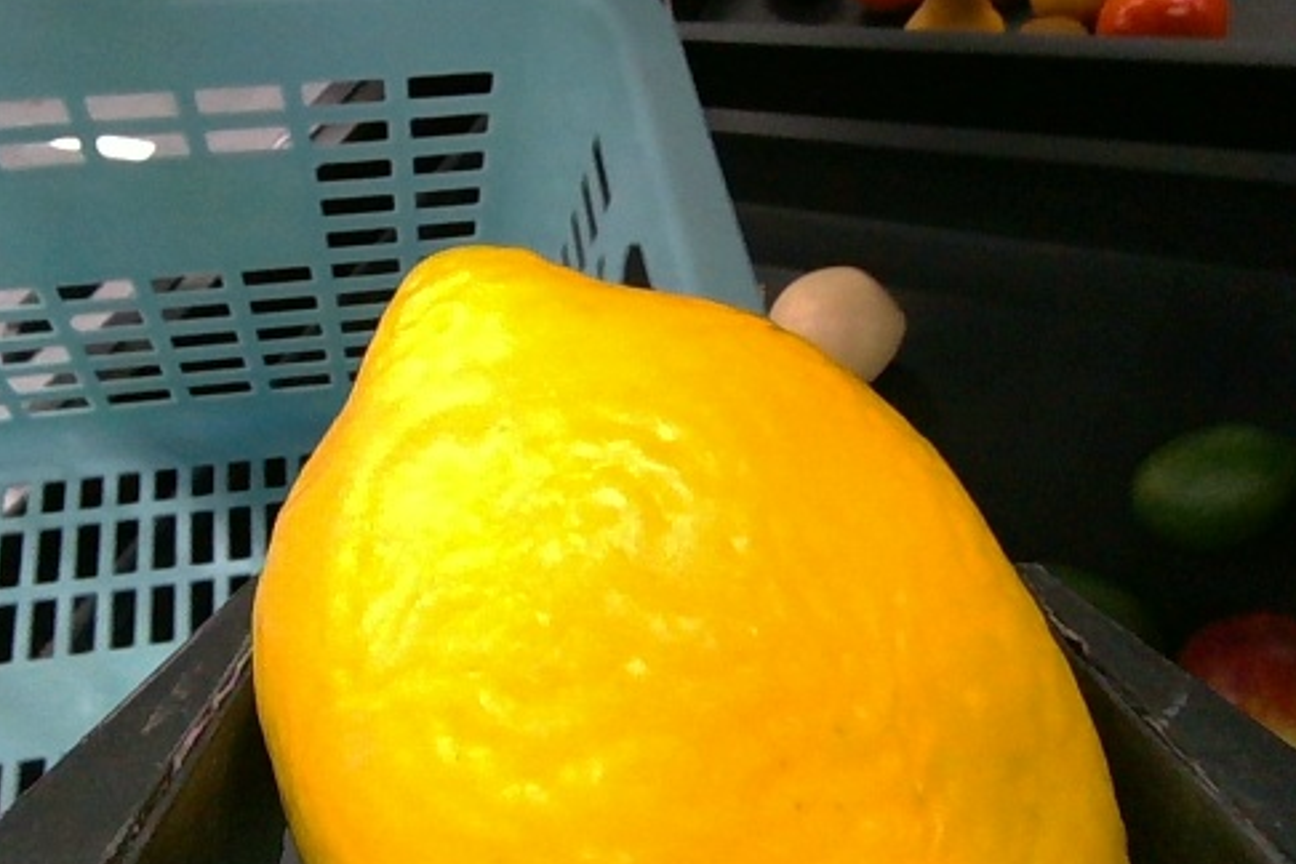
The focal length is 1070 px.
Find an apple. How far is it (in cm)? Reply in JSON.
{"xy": [1273, 665], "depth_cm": 45.2}
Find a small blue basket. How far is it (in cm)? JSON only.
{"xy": [76, 212], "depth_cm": 30.9}
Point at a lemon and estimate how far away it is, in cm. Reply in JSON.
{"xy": [662, 684], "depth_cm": 6.4}
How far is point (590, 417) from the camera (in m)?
0.07
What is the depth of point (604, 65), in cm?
28.0
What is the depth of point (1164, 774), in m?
0.07
